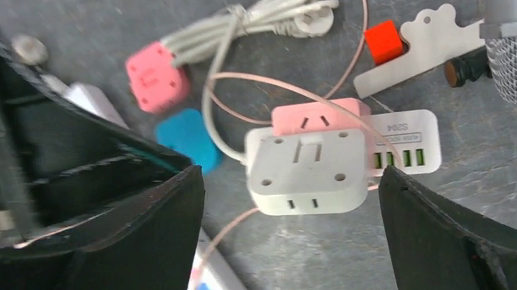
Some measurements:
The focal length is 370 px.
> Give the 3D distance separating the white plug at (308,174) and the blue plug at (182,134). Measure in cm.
It's about 19.7 centimetres.
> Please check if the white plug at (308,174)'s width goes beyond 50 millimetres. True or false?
True.
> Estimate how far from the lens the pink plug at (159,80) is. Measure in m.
It's roughly 0.373 metres from the lens.
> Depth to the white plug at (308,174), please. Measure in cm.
Depth: 20.1 centimetres.
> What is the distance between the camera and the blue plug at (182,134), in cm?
Around 35.7 centimetres.
